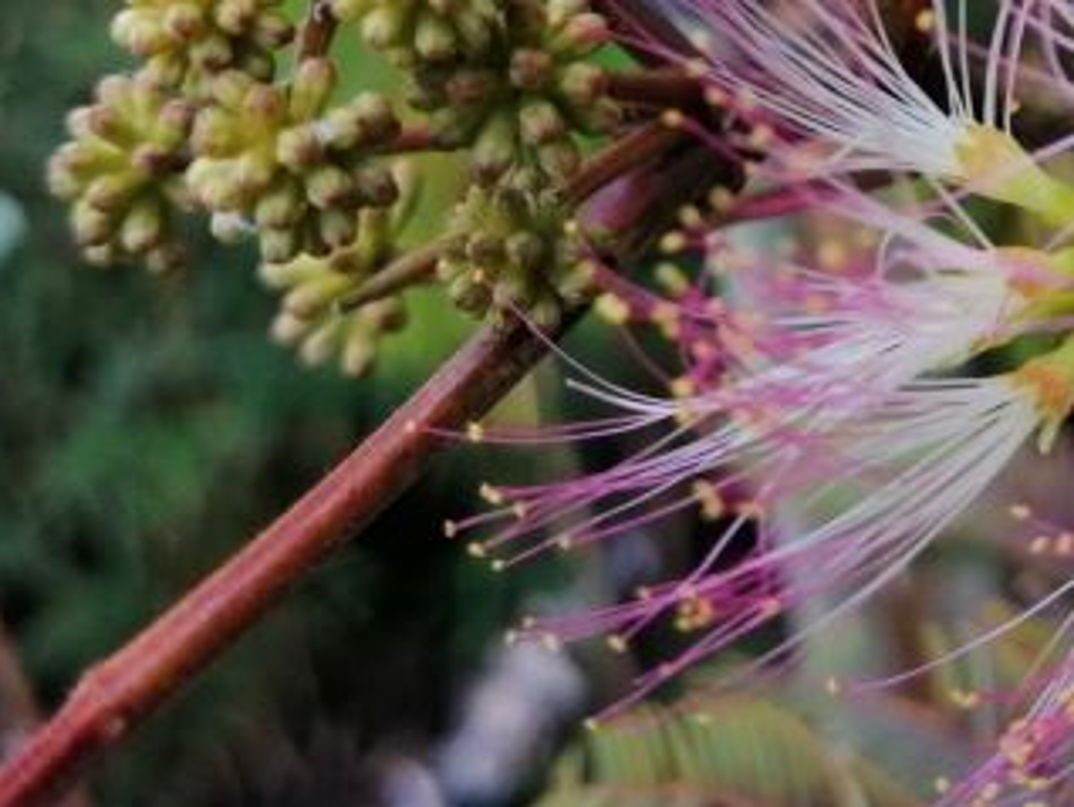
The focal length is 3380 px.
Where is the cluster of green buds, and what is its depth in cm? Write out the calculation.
Position in the image: (336, 136)
Endpoints: (72, 123), (599, 102)
Size in pixels = sqrt((599 - 72)**2 + (123 - 102)**2) = 527 px
Real size ~ 2.2 cm
Distance from the camera = focal length * real size / size in pixels = 3380 * 2.2 / 527 = 14.1 cm
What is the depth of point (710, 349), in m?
0.152
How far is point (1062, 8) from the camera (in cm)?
15.7
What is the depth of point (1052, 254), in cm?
15.7
